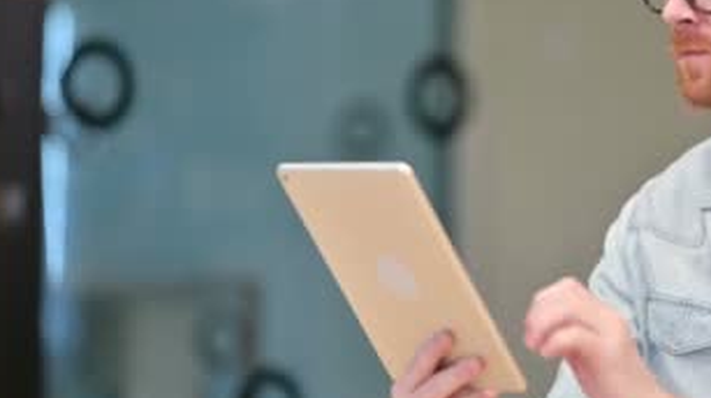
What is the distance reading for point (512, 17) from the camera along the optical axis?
22.3 ft

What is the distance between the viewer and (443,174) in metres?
6.65

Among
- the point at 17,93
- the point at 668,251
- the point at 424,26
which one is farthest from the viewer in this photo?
the point at 424,26

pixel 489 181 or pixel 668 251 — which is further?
pixel 489 181

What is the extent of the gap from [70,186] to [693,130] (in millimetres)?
2020

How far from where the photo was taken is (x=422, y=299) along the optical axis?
228cm

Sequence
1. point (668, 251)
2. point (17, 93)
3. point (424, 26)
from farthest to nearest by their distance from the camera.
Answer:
point (424, 26) > point (17, 93) > point (668, 251)

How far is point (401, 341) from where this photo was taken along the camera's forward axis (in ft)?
7.73

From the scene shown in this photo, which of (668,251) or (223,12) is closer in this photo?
(668,251)

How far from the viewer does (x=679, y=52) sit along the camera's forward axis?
254 centimetres

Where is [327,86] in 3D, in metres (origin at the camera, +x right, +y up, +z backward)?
(-0.07, 0.27, -6.41)

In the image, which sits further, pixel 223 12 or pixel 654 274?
pixel 223 12

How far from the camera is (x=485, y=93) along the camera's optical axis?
6.72 metres

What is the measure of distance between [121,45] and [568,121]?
1.43 m

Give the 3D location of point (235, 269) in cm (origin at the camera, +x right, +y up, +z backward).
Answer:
(-28, -16, -622)

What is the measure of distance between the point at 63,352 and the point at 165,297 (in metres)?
0.37

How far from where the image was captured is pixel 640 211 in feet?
9.01

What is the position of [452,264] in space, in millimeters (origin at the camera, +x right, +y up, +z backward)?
(80, -54, -2182)

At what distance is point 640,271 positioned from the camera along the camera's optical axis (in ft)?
8.94

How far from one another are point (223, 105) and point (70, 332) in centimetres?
71

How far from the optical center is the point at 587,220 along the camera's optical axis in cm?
695

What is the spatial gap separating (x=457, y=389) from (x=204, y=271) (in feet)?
12.6

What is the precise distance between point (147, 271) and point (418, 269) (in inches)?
150
